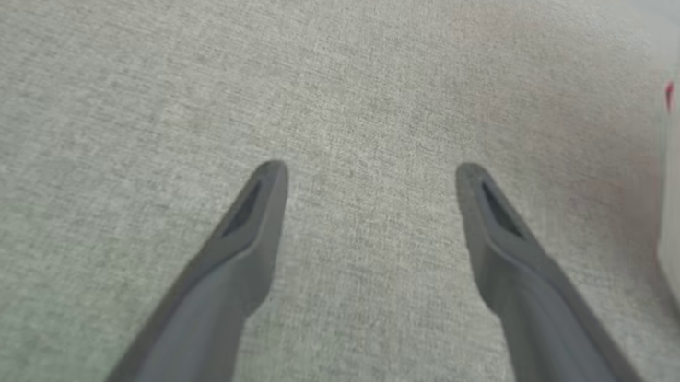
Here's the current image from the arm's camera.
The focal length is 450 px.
In this picture, how far from the camera is point x=457, y=335? No need to be exact.
about 0.14 m
Distance, point x=148, y=44 to point x=457, y=335? No need to be exact.
about 0.14 m
Does the camera see point x=652, y=143 at a greater distance than point x=446, y=330? Return a boolean.
true
i need the depth for point x=140, y=64
No need to be exact.
about 0.15 m
